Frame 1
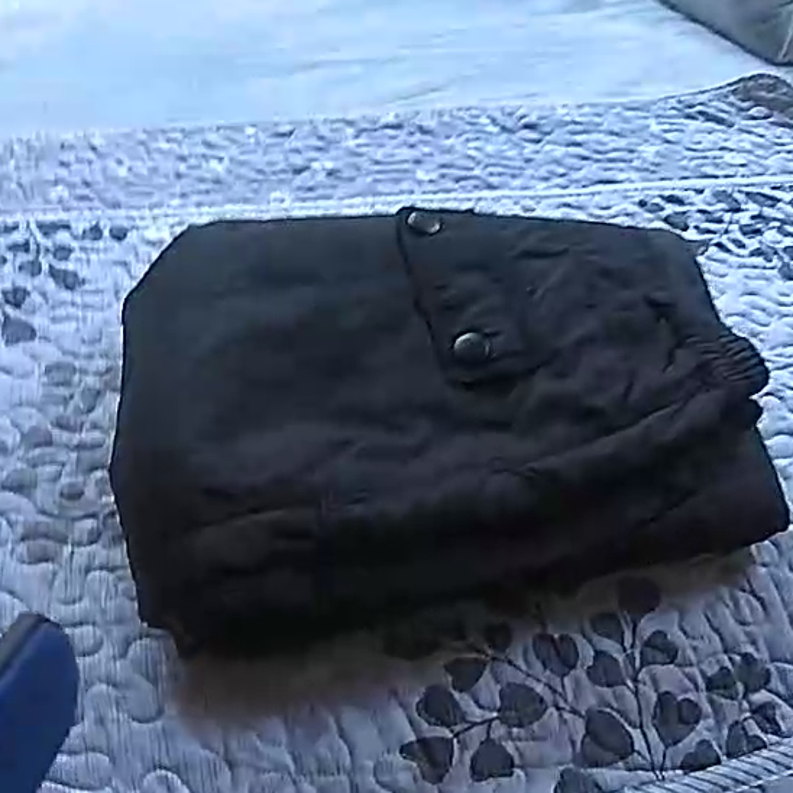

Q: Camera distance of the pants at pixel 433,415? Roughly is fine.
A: 45 cm
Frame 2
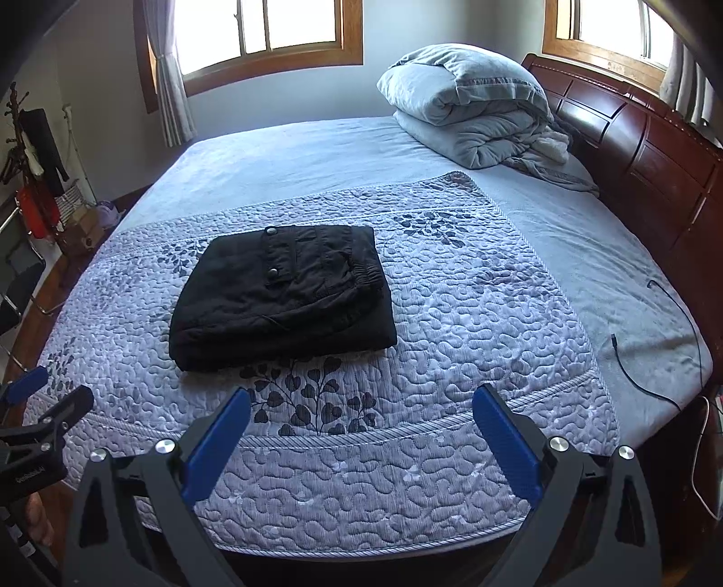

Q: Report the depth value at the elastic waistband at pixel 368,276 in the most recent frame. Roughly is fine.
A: 37 cm
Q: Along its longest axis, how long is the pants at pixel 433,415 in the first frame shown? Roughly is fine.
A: 35 cm
